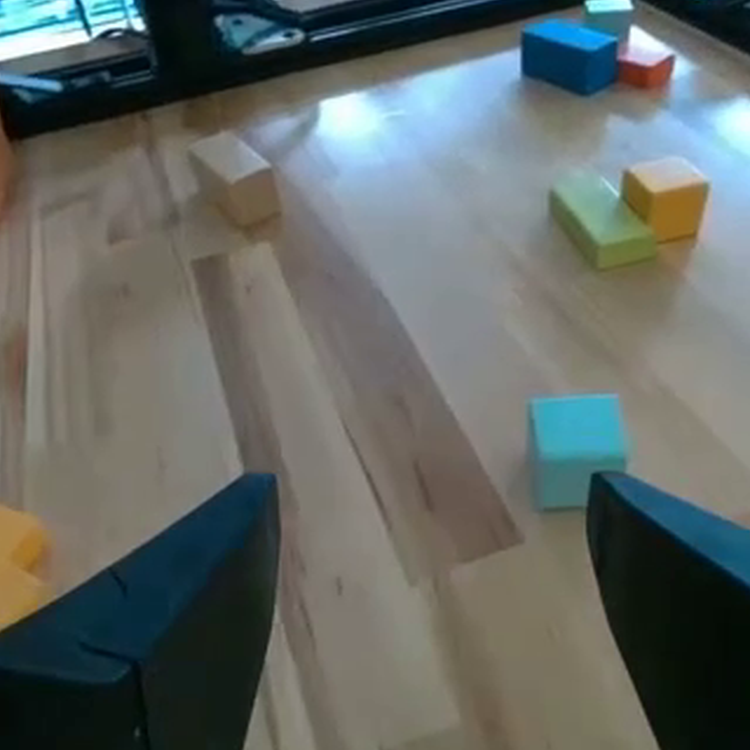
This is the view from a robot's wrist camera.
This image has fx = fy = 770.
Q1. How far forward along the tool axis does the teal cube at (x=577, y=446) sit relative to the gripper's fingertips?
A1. 5.3 inches

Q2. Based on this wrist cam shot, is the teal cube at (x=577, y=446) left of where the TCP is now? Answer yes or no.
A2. no

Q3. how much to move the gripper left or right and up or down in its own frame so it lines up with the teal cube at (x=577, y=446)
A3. right by 2.3 inches, down by 2.2 inches

